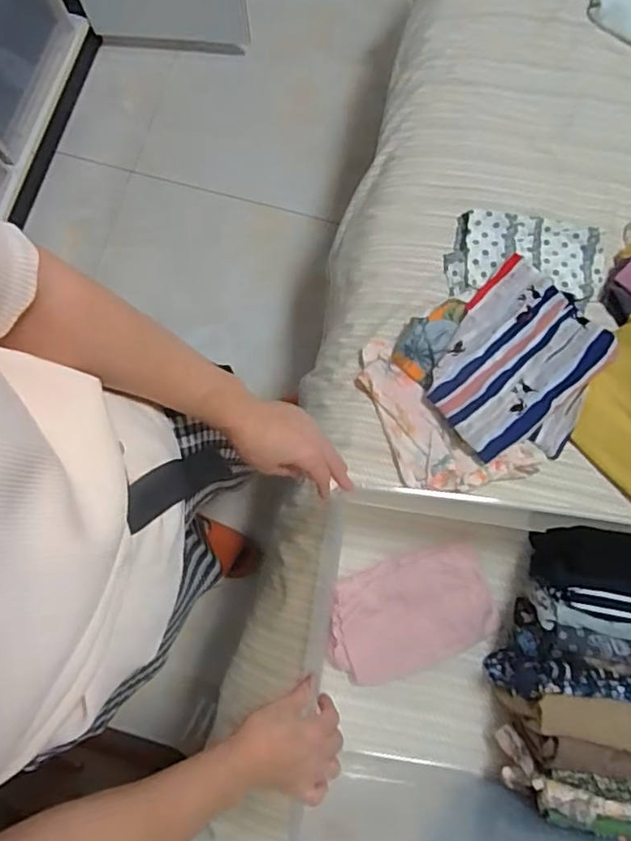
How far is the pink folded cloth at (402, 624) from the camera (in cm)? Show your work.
Endpoints: (327, 650), (490, 587)
Actual size ~ 24.1 cm
Apparent size = sqrt((490 - 327)**2 + (650 - 587)**2) = 175 px
Focal length ~ 610 px
Distance = focal length * actual size / apparent size = 610 * 24.1 / 175 = 84.0 cm
